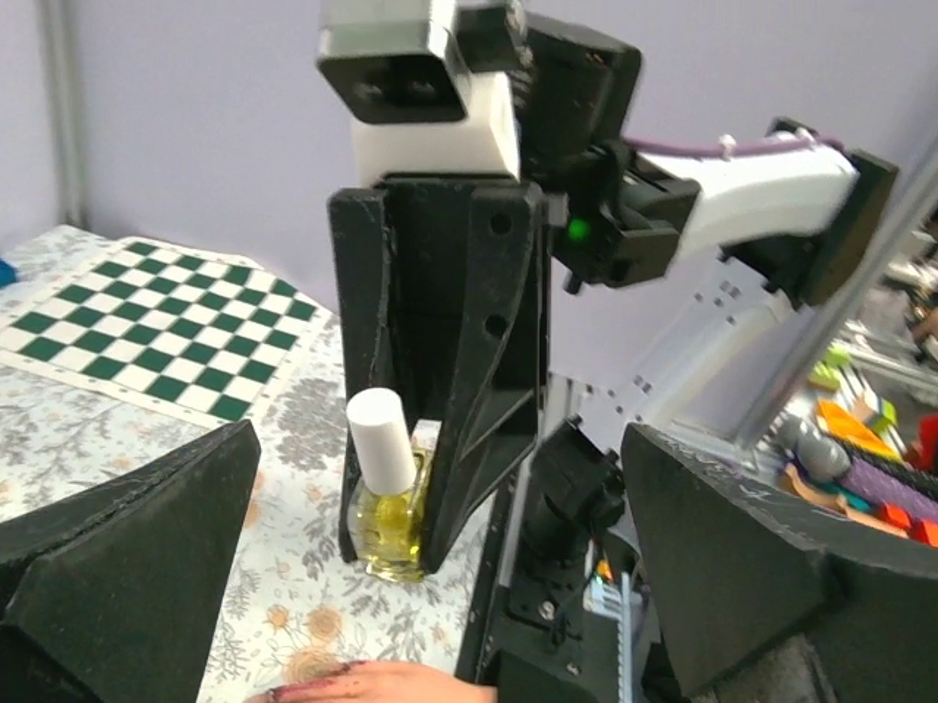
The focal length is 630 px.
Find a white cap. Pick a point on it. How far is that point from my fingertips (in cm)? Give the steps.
Where the fingertips would meet: pixel (433, 437), depth ≈ 14.9 cm
White cap: pixel (373, 409), depth ≈ 17.4 cm
Forward = object depth − fingertip depth = 17.4 − 14.9 = 2.5 cm
Right of the fingertips ≈ -1.7 cm
Down from the fingertips ≈ -0.5 cm
Distance = √(forward² + right² + down²) = √(2.5² + (-1.7)² + (-0.5)²) = 3.1 cm
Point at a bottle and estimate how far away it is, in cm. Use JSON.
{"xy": [386, 506], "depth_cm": 18.8}
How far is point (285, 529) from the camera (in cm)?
58.7
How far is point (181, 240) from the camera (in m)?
0.943
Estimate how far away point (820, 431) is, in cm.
86.7
